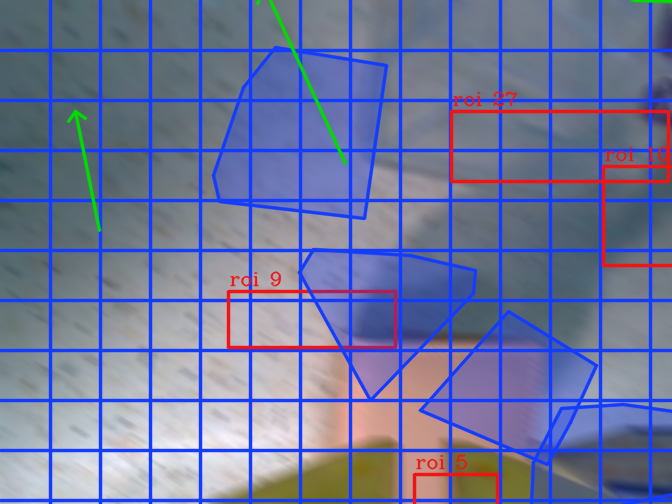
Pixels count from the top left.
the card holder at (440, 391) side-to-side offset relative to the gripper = Right: 0.6 centimeters.
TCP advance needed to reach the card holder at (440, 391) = 6.9 centimeters.
